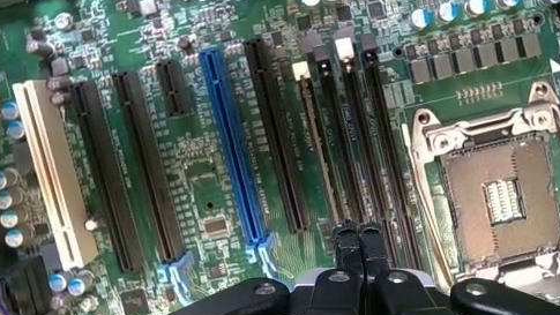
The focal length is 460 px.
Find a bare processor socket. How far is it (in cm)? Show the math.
Pixel: (500, 202)
Endpoints: (489, 114), (528, 282)
Size in pixels = √((528 - 489)² + (282 - 114)²) = 172 px
Physical size ≈ 8.1 cm
Distance from the camera = focal length × physical size / size in pixels = 460 × 8.1 / 172 = 21.7 cm
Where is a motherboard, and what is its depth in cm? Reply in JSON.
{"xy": [219, 178], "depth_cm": 21.4}
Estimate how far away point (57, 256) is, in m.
0.215
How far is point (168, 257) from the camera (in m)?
0.205
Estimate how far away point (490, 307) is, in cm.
9.6
